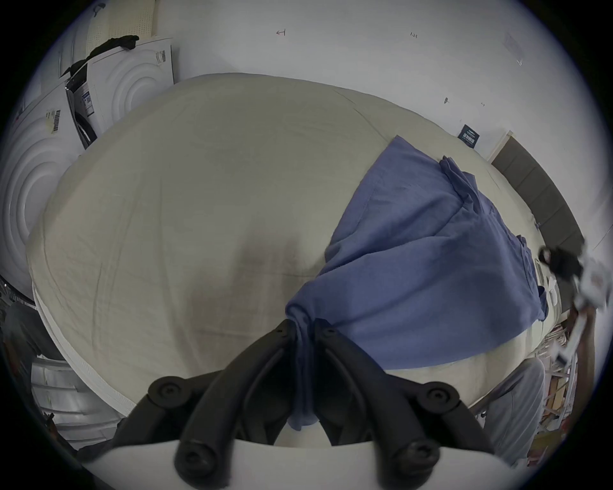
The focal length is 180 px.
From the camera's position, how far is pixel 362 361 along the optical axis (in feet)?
0.20

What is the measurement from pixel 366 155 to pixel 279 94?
34.4 centimetres

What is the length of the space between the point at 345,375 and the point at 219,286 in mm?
111

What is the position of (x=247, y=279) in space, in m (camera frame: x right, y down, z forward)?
(-0.047, 0.026, 0.136)

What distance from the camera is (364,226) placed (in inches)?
6.94

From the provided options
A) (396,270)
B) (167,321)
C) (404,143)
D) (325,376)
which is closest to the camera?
(325,376)

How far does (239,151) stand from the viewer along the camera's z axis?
8.42 inches

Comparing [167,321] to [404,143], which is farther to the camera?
[404,143]

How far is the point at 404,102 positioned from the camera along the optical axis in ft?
2.33

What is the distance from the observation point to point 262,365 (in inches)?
2.46

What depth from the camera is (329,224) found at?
6.89 inches

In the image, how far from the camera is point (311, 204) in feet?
0.60

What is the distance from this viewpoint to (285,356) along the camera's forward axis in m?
0.07

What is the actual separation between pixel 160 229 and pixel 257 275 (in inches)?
4.46

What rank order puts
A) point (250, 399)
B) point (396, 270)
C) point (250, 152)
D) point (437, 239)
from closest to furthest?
point (250, 399)
point (396, 270)
point (437, 239)
point (250, 152)

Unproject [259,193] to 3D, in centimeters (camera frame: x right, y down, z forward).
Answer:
(-5.0, -5.5, 18.1)

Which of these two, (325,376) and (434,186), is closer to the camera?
(325,376)

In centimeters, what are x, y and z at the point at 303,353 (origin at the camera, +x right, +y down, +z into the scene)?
(-0.2, 5.8, 8.6)

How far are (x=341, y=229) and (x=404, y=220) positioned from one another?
0.269ft

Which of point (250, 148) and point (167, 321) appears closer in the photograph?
point (167, 321)

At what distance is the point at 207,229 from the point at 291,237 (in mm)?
79

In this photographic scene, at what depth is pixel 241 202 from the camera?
0.17 metres

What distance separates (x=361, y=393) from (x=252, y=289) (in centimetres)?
10.7
